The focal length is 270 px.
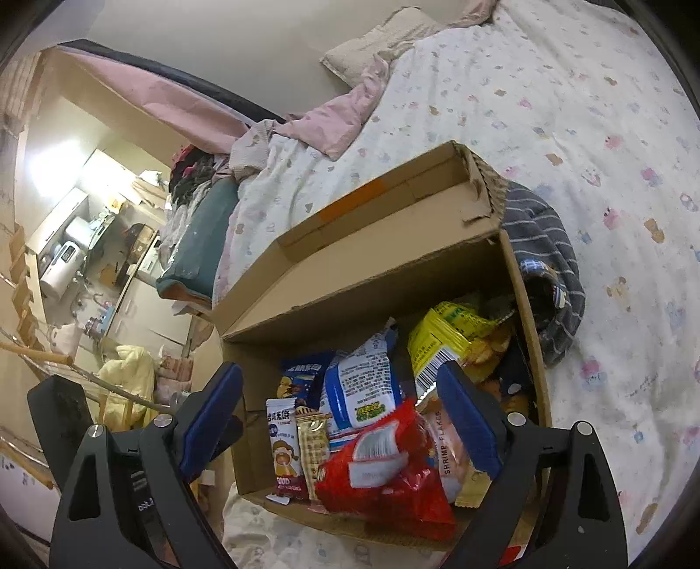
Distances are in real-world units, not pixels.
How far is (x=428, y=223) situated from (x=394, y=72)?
0.686 meters

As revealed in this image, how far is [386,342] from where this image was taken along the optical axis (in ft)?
0.718

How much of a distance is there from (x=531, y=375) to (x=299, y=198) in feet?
1.847

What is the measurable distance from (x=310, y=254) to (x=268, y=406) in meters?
0.223

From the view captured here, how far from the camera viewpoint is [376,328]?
0.273 m

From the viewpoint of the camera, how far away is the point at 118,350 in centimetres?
169.1

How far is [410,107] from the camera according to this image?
0.451 m

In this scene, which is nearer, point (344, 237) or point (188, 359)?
point (344, 237)

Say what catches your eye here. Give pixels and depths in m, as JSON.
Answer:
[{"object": "red snack bag", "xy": [385, 464], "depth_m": 0.117}]

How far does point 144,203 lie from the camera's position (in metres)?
2.316

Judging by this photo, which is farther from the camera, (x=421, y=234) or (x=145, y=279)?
(x=145, y=279)

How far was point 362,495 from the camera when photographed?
4.76 inches

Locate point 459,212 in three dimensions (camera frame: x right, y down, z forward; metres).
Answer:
(0.087, -0.058, 0.177)

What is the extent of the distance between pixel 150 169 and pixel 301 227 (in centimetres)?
318.6

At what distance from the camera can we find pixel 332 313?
223 mm

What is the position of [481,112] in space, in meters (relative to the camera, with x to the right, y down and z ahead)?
(0.236, -0.297, 0.328)

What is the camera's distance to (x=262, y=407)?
0.927 ft

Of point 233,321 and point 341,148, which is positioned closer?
point 233,321
